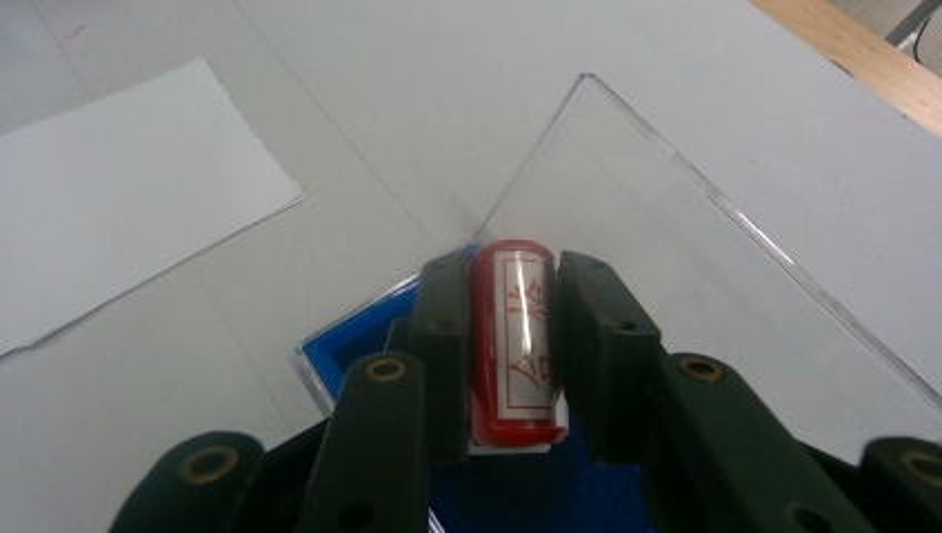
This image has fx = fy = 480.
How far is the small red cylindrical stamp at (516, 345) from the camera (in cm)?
9.4
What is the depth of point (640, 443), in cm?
7.6
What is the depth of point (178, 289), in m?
0.20
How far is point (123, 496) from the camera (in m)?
0.17
